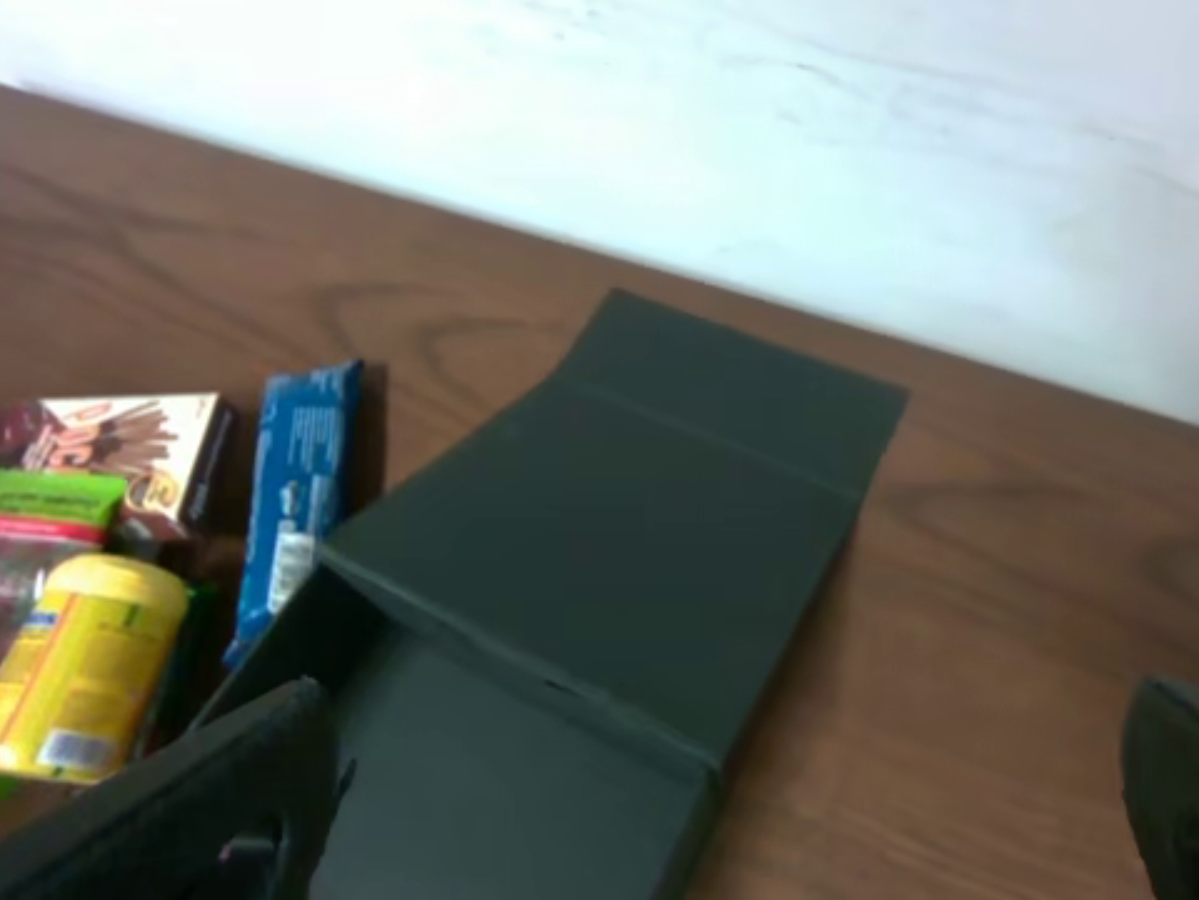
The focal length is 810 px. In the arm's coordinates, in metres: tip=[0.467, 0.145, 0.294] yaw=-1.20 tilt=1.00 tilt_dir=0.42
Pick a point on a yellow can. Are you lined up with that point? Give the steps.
Yellow can: at (51, 733)
Going straight down, the gripper lands: below the image
Error right in the image ≈ -0.304 m
Error up in the image ≈ 0.058 m
Image right, in the arm's axes = (cos(yaw), sin(yaw)) = (cos(-1.20), sin(-1.20)) = (0.362, -0.932)
Image up, in the arm's axes = (-sin(yaw), cos(yaw)) = (0.932, 0.362)
Move = error right × image right + error up × image up = -0.304 × (0.362, -0.932) + 0.058 × (0.932, 0.362) = (-0.056, 0.304) m
Goal = tip + move = (0.467, 0.145) + (-0.056, 0.304) = (0.411, 0.449) m
Distance to move = √((-0.056)² + 0.304²) = 0.309 m
Lined up (within 0.02 m)? 0.309 ≥ 0.02, so no
